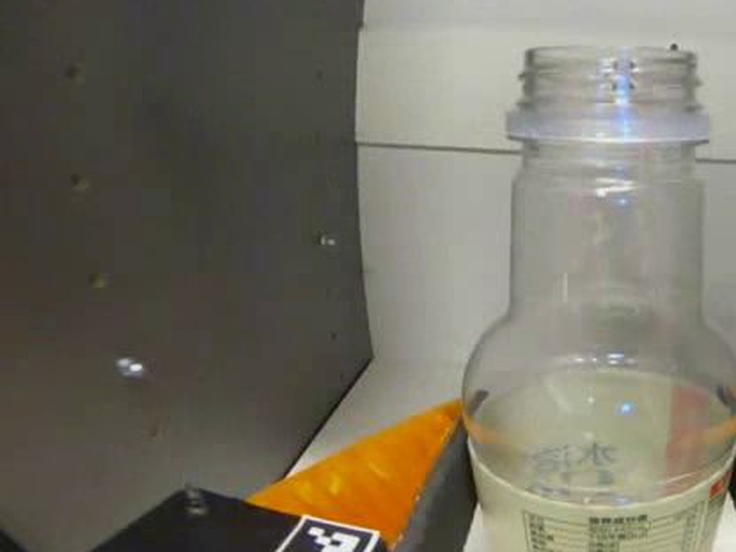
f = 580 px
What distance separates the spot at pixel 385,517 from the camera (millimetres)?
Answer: ~105 mm
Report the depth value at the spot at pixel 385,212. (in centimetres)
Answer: ~33 cm
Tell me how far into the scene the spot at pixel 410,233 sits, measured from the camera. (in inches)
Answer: ~13 in
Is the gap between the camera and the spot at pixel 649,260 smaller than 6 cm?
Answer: no
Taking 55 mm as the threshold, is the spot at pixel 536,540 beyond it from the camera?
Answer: yes
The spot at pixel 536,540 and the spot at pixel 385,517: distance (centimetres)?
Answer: ~3 cm
